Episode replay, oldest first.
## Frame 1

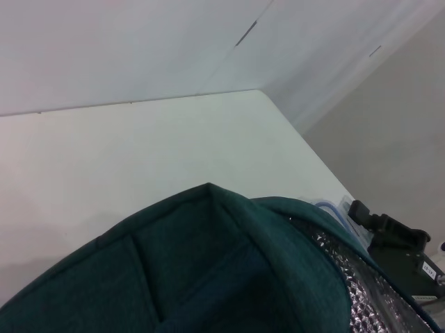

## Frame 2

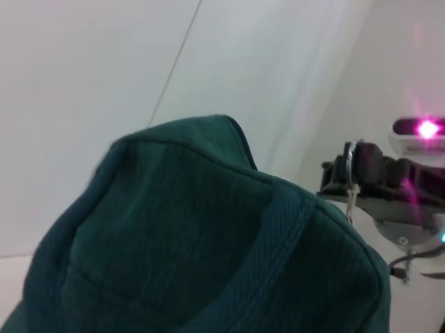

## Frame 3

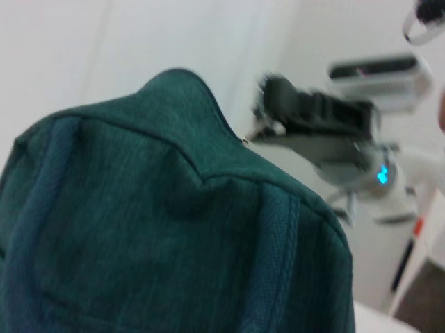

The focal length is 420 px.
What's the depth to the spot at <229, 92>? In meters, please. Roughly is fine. 1.10
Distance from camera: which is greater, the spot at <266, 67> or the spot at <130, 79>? spot at <266, 67>
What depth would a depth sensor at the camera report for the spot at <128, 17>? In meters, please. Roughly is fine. 0.60
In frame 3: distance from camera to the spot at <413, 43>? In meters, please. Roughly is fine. 1.38
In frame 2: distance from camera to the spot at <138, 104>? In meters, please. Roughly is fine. 0.56
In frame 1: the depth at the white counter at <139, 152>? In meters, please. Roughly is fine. 0.50
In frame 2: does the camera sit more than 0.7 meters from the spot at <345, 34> Yes
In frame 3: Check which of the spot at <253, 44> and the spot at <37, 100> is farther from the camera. spot at <253, 44>
